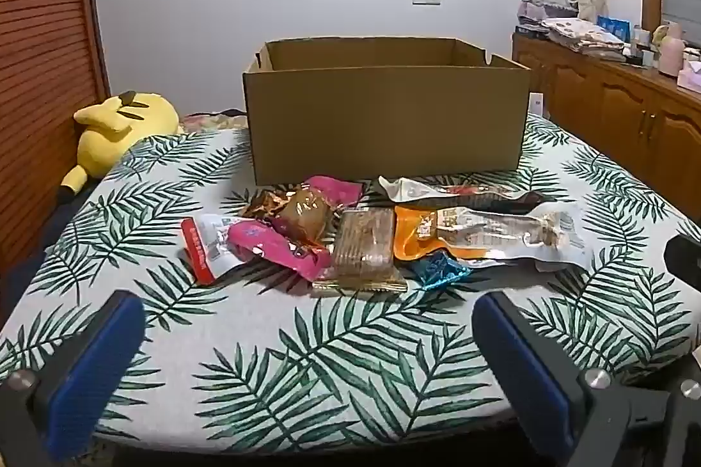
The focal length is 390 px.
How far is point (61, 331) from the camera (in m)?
0.23
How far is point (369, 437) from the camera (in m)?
0.17
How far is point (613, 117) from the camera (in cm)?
135.1
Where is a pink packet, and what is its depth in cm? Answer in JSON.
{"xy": [254, 236], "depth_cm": 29.6}
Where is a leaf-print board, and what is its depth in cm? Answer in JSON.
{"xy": [247, 363], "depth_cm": 21.9}
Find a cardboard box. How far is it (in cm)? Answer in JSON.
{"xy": [350, 109], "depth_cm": 38.7}
